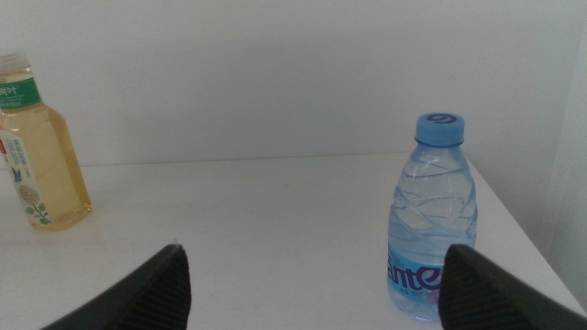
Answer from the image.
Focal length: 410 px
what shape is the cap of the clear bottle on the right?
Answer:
It's a short, round cylinder.
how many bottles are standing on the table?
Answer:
There are two bottles on the table.
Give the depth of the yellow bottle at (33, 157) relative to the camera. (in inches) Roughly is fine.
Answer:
Looks like 18 inches.
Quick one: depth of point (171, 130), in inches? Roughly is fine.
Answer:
I'd say 25 inches.
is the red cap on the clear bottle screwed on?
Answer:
cap's blue, not red, and it's on
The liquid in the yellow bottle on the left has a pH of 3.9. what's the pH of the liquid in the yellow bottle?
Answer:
Its pH is 3.9.
